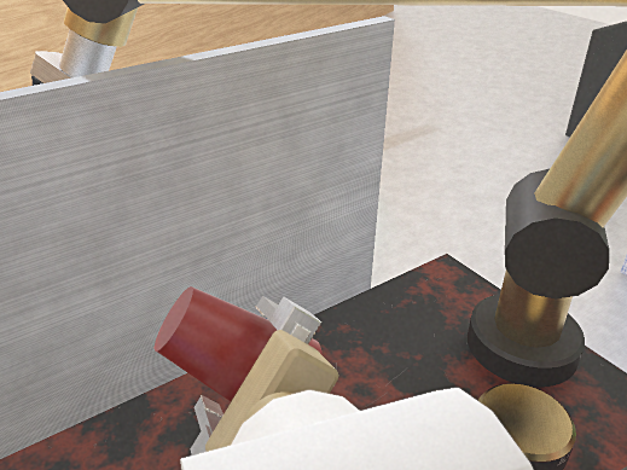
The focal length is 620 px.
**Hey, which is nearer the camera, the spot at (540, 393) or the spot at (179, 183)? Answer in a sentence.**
The spot at (540, 393) is the nearer one.

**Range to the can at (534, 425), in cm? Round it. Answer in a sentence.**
That's 56 centimetres.

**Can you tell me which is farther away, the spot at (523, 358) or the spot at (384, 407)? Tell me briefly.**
The spot at (523, 358), I'd say.

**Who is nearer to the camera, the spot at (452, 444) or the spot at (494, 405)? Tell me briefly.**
Going with the spot at (452, 444).

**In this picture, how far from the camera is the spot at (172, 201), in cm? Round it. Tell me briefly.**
Roughly 71 centimetres.

